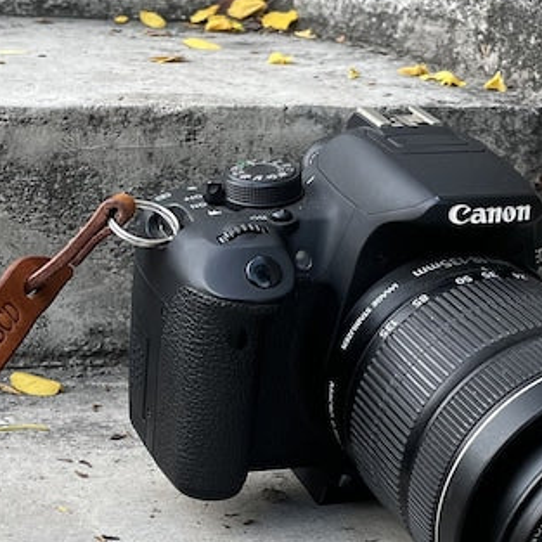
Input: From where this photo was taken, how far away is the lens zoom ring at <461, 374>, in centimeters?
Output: 57.3 cm
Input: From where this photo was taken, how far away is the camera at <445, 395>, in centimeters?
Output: 57.3 cm
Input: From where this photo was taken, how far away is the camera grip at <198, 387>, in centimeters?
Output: 61.1 cm
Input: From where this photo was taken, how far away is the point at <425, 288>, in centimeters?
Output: 59.9 cm
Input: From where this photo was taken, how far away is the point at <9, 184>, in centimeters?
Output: 73.4 cm
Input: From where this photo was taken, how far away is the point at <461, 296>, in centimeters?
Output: 59.5 cm
